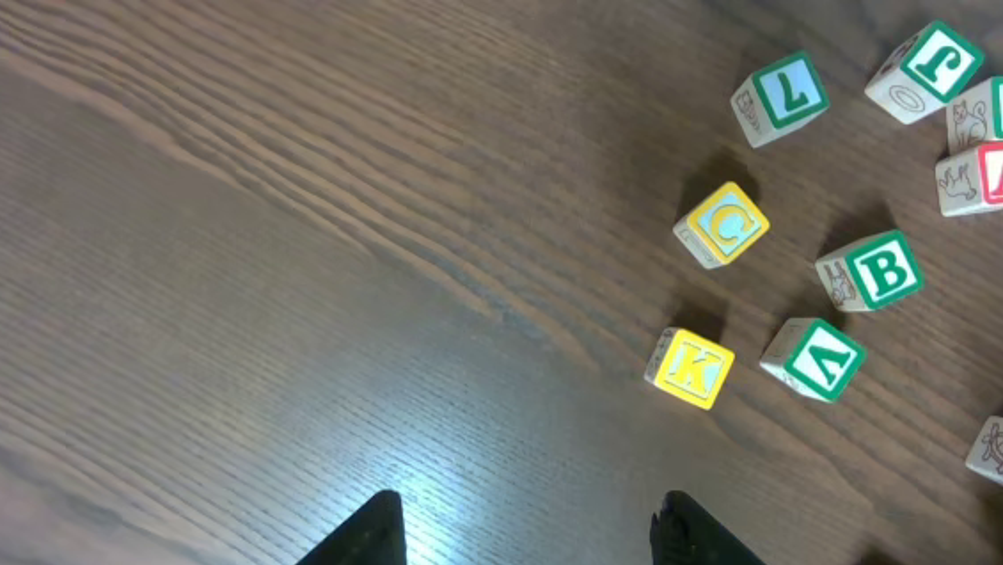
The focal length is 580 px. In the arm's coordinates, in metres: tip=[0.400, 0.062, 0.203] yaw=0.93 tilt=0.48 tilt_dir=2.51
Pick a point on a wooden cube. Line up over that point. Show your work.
Wooden cube: at (924, 73)
Where the gripper would land: (523, 394)
Gap right in the picture: about 0.188 m
Gap up in the picture: about 0.158 m
Picture right, in the arm's axes = (cos(yaw), sin(yaw)) = (cos(0.93), sin(0.93)) = (0.598, 0.802)
Picture up, in the arm's axes = (-sin(yaw), cos(yaw)) = (-0.802, 0.598)
Move = gap right * picture right + gap up * picture up = 0.188 * (0.598, 0.802) + 0.158 * (-0.802, 0.598) = (-0.014, 0.245) m
New position = tip + move = (0.400, 0.062) + (-0.014, 0.245) = (0.386, 0.307) m
Distance to move = sqrt((-0.014)^2 + 0.245^2) = 0.245 m
Lined up before the move (within 0.02 m)? 0.245 >= 0.02, so no
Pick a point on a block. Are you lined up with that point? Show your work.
Block: at (719, 230)
Where the gripper would land: (523, 394)
Gap right in the picture: about 0.092 m
Gap up in the picture: about 0.082 m
Picture right, in the arm's axes = (cos(yaw), sin(yaw)) = (cos(0.93), sin(0.93)) = (0.598, 0.802)
Picture up, in the arm's axes = (-sin(yaw), cos(yaw)) = (-0.802, 0.598)
Move = gap right * picture right + gap up * picture up = 0.092 * (0.598, 0.802) + 0.082 * (-0.802, 0.598) = (-0.011, 0.123) m
New position = tip + move = (0.400, 0.062) + (-0.011, 0.123) = (0.389, 0.185) m
Distance to move = sqrt((-0.011)^2 + 0.123^2) = 0.123 m
Lined up (within 0.02 m)? 0.123 >= 0.02, so no
